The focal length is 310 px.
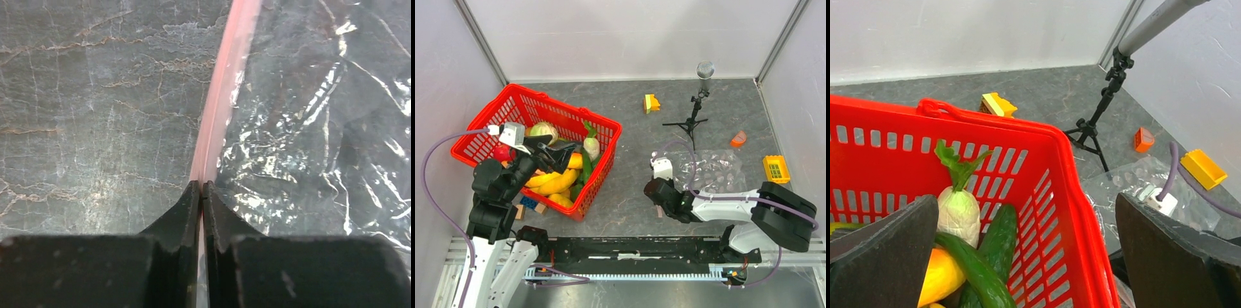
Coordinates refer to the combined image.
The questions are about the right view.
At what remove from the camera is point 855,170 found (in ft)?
1.101

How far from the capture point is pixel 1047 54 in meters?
0.906

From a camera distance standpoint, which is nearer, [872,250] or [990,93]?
[872,250]

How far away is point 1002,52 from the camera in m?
0.811

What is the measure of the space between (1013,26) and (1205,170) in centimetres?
61.3

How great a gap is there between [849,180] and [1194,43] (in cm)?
85.8

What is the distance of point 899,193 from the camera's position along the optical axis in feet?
1.211

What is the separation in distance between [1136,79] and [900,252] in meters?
0.990

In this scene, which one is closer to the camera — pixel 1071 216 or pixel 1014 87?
pixel 1071 216

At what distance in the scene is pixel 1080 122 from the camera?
0.676m

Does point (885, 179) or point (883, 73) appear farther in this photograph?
point (883, 73)

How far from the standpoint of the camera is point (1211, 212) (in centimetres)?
71.6

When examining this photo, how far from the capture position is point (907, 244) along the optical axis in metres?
0.109

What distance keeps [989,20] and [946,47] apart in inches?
4.59

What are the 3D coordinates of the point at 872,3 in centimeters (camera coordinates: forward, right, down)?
(56.4, -30.2, -27.9)

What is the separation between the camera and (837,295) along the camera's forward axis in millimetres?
69

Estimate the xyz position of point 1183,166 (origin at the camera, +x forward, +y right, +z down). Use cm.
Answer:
(80.3, 38.4, 3.2)
